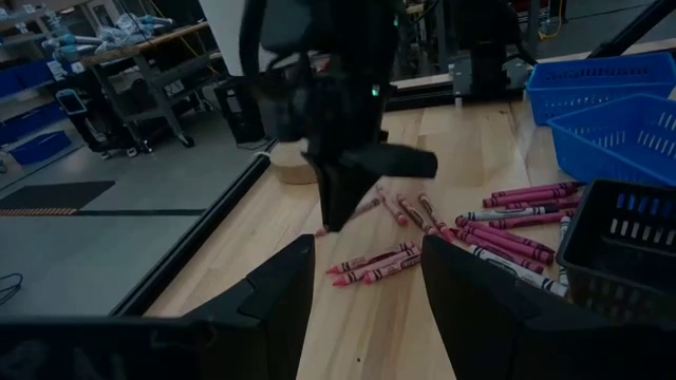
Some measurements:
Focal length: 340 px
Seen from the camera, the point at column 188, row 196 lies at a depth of 99.5 inches.
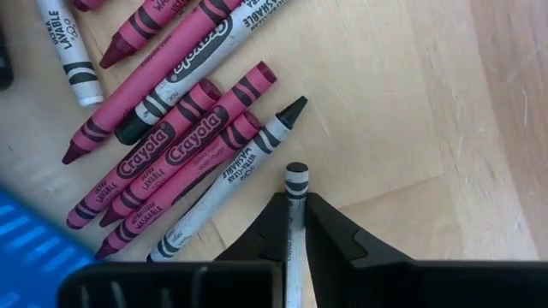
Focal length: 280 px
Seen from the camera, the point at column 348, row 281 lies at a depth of 2.4 inches.
